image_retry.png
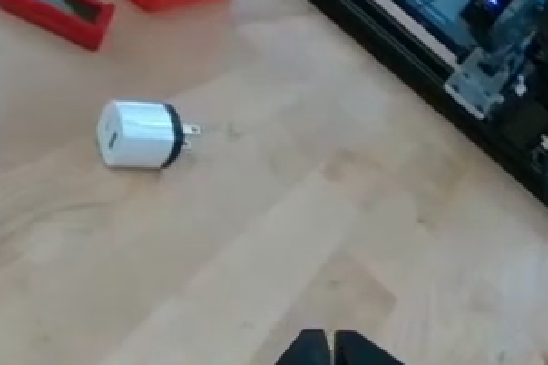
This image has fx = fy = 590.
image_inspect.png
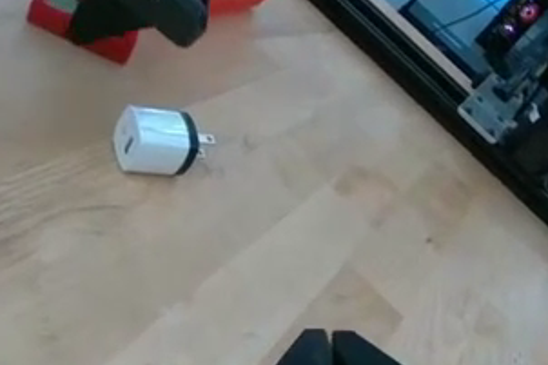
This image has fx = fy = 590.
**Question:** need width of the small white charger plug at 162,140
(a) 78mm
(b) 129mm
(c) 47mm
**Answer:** c

